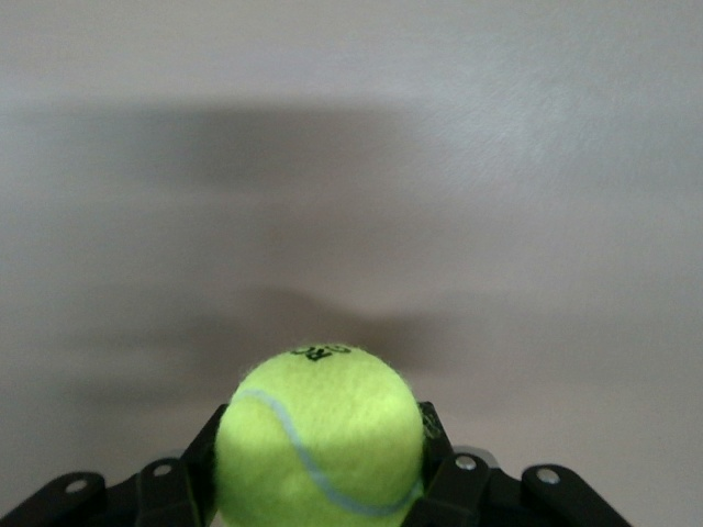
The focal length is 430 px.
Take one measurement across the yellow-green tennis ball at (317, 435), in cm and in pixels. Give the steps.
Real size ≈ 5.9 cm
Opposite edges: (216, 435), (423, 435)
Size in the image = 423 - 216 = 207 px
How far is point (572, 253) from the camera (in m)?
0.19
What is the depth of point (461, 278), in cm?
19.2
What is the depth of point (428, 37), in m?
0.16
